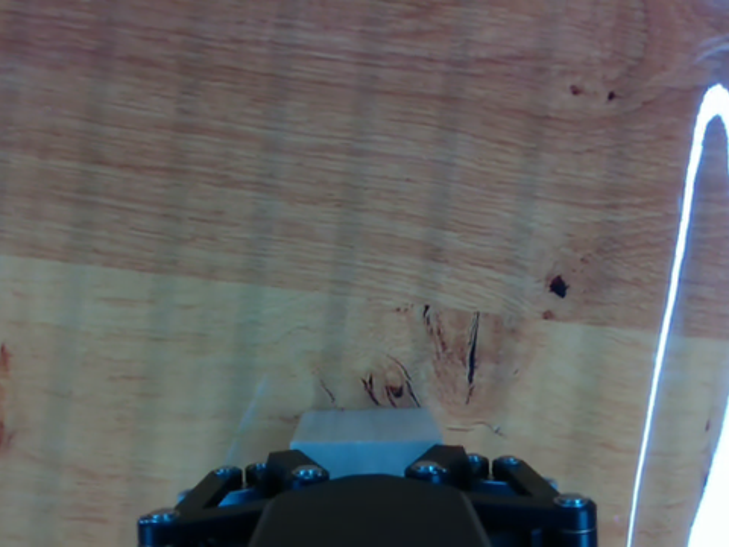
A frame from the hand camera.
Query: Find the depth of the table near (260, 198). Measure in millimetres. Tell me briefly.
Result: From the lens, the table near (260, 198) is about 319mm away.
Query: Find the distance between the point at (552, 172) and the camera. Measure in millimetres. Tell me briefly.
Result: The point at (552, 172) has a depth from the camera of 321mm.
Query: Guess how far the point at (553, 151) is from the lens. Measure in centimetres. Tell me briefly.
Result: The range from the camera to the point at (553, 151) is 32.1cm.
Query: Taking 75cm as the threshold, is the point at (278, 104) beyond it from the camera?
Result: no
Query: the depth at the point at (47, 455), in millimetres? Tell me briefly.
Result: The distance from the camera to the point at (47, 455) is 316mm.
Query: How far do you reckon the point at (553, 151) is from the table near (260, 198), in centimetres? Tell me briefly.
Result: The estimated distance from the table near (260, 198) to the point at (553, 151) is 13.9cm.
